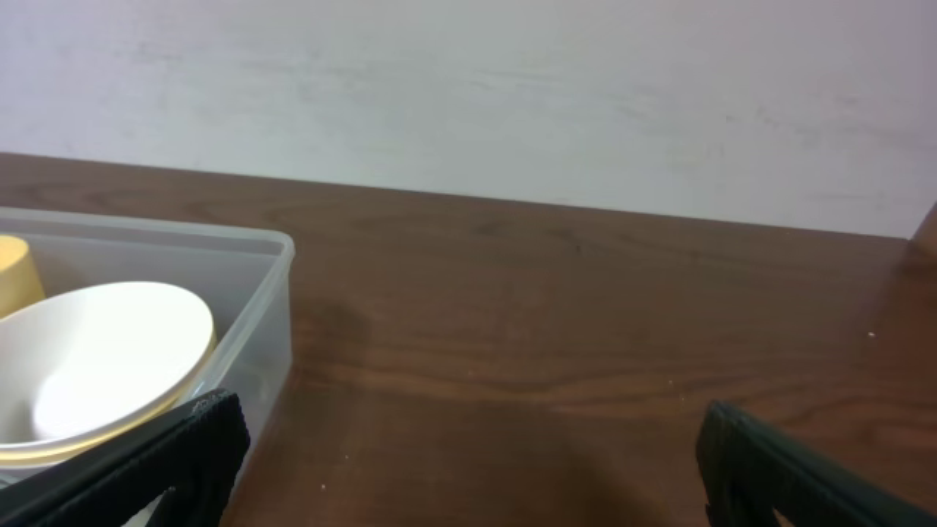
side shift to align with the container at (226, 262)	Left 0.152 m.
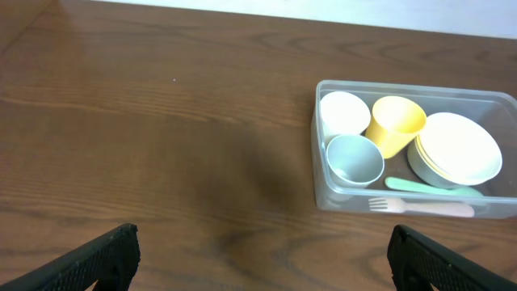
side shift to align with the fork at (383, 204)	Right 0.168 m.
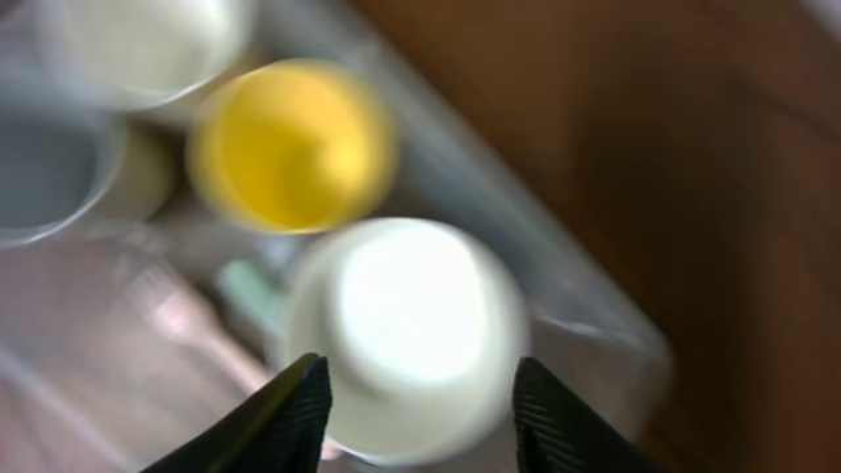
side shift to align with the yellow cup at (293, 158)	Left 0.069 m.
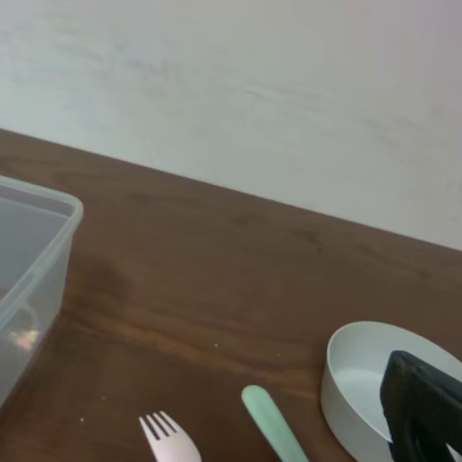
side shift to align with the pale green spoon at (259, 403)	Right 0.058 m.
